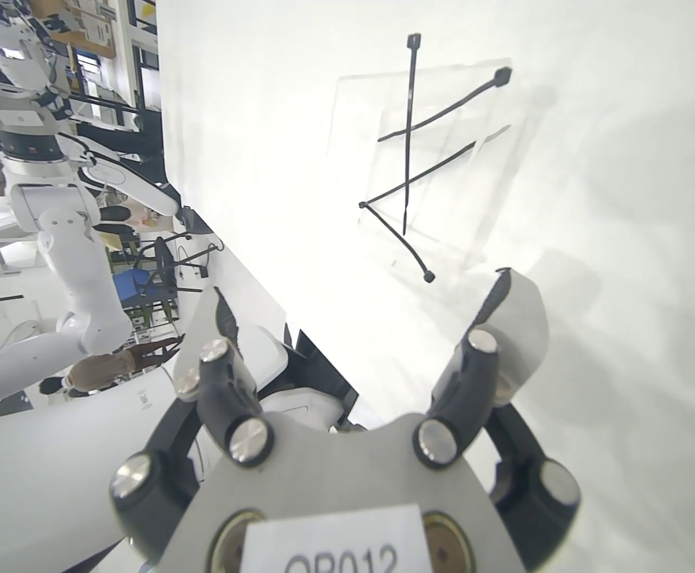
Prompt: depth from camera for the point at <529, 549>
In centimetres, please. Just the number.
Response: 6.2

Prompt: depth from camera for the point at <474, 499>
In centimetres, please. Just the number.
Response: 6.0

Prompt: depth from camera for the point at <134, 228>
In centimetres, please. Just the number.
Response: 245.6

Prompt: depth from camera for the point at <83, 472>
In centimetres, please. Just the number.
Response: 30.5

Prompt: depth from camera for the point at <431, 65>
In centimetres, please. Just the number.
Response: 14.0

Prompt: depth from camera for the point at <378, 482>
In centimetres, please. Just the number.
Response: 6.2

